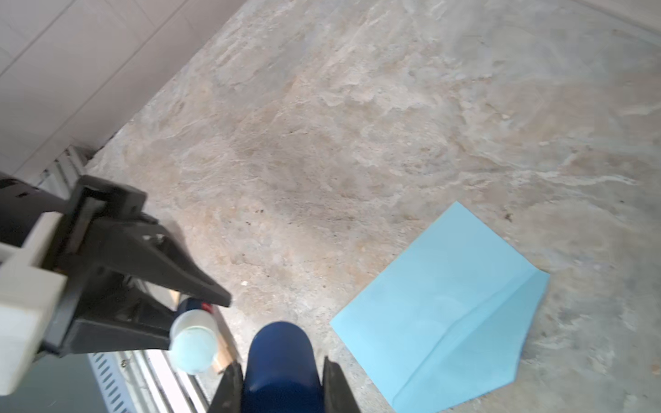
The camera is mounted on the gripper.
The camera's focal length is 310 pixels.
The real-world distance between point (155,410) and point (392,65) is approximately 593 mm.
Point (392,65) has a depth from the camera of 503 mm.
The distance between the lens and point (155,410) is 399 mm.
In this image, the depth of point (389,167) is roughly 452 mm.
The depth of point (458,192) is 426 mm.
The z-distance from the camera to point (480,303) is 383 mm.
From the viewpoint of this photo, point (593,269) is 380 mm away.
